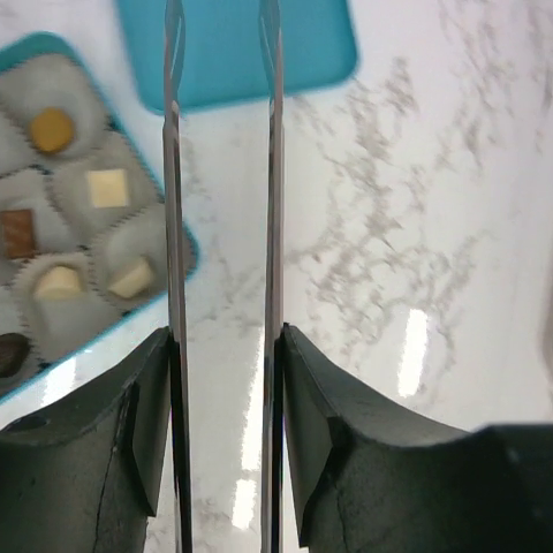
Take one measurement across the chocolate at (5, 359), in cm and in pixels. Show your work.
Actual size ≈ 3.0 cm
Opposite edges: (5, 334), (5, 377)
Apparent size = 377 - 334 = 43 px
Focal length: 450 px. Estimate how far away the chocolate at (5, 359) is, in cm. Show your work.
Distance from the camera = focal length × actual size / apparent size = 450 × 3.0 / 43 = 31.4 cm
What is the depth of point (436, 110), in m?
0.396
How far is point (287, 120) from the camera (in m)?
0.369
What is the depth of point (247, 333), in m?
0.368
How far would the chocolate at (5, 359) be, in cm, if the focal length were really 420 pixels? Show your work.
Distance from the camera = focal length × actual size / apparent size = 420 × 3.0 / 43 = 29.3 cm
